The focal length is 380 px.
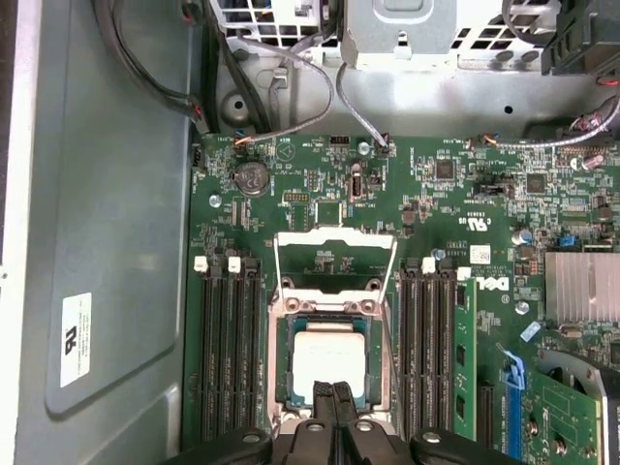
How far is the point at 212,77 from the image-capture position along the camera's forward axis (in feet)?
0.869

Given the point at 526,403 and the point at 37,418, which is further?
the point at 526,403

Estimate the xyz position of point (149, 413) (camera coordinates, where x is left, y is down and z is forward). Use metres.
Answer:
(0.088, 0.097, 0.209)

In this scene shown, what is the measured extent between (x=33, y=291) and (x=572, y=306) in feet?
0.877

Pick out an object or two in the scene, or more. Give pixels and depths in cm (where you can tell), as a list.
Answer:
- finned heat sink [581, 286]: 22.7 cm
- cpu cover [335, 237]

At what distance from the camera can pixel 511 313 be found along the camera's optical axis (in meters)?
0.238

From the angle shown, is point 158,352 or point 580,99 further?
point 580,99

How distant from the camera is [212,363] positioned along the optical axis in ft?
0.779

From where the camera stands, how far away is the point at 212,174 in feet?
0.812

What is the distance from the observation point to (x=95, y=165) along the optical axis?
0.477ft

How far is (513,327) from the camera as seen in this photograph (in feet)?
0.780

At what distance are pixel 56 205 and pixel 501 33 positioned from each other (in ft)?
0.846

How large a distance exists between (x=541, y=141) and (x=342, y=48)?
0.469 ft

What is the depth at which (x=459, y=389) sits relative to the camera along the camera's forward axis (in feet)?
0.729

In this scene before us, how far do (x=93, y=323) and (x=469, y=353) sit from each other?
0.610ft

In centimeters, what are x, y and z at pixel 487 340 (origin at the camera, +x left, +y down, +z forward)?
(-11.1, 6.5, 23.8)

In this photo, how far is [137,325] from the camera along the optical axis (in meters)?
0.182

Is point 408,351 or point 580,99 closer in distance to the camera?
point 408,351
